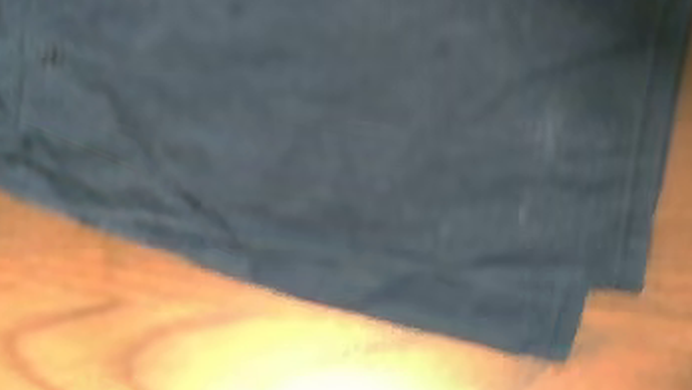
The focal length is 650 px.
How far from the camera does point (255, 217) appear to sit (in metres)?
0.394

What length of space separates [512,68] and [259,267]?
7.27 inches

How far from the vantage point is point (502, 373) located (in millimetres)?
355

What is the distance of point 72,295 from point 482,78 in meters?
0.298

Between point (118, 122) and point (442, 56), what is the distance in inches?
8.26

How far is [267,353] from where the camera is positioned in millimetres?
385

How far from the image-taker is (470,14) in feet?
1.275

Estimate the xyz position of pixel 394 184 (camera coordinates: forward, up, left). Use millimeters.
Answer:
(382, 6, -27)

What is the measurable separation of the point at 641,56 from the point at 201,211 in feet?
0.858

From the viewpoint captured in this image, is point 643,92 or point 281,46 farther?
point 281,46

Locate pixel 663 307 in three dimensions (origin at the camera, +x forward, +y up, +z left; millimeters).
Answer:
(344, -57, -157)

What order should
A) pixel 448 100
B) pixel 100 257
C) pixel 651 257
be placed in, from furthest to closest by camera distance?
pixel 100 257
pixel 448 100
pixel 651 257

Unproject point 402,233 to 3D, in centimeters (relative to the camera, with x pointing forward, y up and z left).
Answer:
(37.5, -2.2, -3.1)

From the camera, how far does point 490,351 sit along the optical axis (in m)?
0.358

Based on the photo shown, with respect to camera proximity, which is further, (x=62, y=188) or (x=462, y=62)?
(x=62, y=188)

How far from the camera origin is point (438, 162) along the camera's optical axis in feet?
1.239

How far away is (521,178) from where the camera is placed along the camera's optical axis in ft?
1.197

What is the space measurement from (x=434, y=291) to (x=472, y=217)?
0.045 meters

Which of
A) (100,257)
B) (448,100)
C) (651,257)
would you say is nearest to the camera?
(651,257)

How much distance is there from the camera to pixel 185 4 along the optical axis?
1.404 ft

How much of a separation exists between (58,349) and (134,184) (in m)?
0.127

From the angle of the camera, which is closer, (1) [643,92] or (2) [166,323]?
(1) [643,92]

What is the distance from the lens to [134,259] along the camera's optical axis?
0.414m
